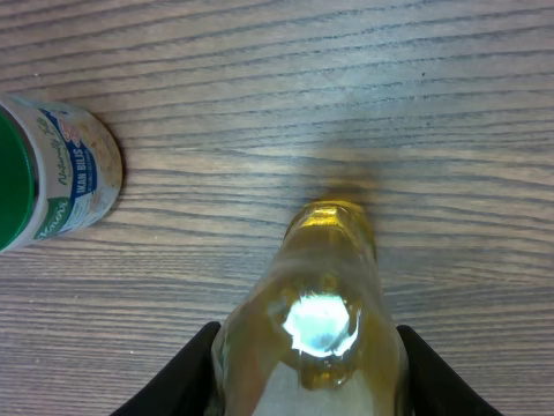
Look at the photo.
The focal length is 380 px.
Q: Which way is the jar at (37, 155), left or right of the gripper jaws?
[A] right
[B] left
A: B
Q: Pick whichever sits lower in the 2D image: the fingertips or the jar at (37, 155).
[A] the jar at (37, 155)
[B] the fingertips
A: B
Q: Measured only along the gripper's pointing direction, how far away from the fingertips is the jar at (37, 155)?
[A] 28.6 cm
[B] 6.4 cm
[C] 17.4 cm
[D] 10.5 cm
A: B
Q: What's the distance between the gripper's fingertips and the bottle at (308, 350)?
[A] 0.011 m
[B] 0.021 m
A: B
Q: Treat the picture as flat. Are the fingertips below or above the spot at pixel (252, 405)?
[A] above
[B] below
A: A
